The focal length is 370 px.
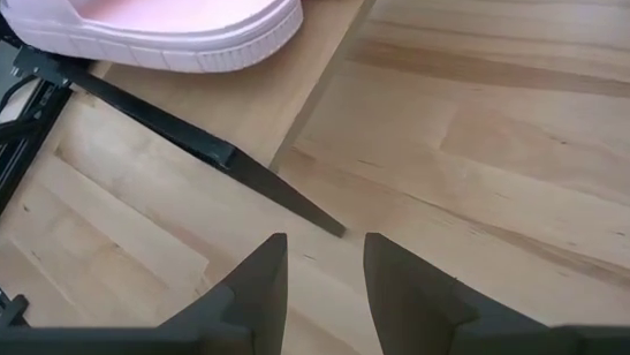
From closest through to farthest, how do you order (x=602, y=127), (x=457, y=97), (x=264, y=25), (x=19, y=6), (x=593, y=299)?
(x=264, y=25) < (x=19, y=6) < (x=593, y=299) < (x=602, y=127) < (x=457, y=97)

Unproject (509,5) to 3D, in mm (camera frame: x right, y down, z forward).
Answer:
(178, -157, 350)

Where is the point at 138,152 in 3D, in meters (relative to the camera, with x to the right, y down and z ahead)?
(-0.236, -0.033, 0.489)

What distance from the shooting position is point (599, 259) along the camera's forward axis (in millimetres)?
264

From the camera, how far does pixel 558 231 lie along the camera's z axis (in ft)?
0.913

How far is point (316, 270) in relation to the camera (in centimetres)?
34.0

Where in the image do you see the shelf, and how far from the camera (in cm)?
[276, 87], 23.3 cm

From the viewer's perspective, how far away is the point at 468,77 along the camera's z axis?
34.3 centimetres

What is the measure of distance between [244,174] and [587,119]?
0.874ft

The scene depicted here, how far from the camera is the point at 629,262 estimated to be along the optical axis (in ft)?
0.845

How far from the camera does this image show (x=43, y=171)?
0.565 meters

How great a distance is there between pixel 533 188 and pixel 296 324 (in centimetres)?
22.5

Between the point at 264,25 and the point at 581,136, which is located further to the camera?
the point at 581,136

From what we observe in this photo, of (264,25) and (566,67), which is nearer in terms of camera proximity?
(264,25)

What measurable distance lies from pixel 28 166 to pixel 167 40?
21.98 inches

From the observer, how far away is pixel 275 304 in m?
0.077

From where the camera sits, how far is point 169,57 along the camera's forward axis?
0.198m

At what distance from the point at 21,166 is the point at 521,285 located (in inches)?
27.66
